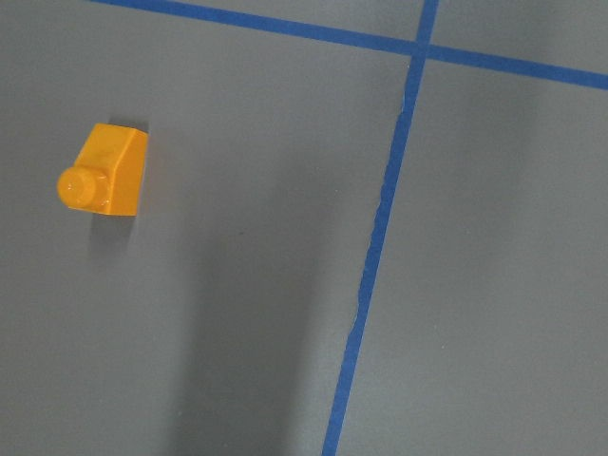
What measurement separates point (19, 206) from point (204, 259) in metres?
0.154

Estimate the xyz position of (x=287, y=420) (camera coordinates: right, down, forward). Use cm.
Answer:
(-1.3, 14.2, 32.2)

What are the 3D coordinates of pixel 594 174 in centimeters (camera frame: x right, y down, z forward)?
(19.5, -3.5, 29.6)

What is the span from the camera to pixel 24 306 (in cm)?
34.2

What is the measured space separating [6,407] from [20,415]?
0.045ft

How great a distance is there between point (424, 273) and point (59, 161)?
11.26 inches

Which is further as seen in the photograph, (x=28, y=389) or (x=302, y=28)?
(x=28, y=389)

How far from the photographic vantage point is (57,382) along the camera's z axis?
341mm

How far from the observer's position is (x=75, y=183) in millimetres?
279

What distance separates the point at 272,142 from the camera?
0.319m

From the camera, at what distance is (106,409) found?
1.104 ft

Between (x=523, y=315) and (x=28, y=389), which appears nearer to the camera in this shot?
(x=523, y=315)

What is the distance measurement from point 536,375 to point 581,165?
14.7 cm

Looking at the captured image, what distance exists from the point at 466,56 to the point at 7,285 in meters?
0.384

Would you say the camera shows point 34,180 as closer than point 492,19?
No

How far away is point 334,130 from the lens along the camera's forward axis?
1.030ft

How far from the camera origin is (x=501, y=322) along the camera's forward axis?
0.304m

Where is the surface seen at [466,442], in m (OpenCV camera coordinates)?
(0.114, 0.152, 0.308)

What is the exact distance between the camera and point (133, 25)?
0.328 metres

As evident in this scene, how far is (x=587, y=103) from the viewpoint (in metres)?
0.295

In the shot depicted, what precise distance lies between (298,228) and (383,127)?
9.3cm
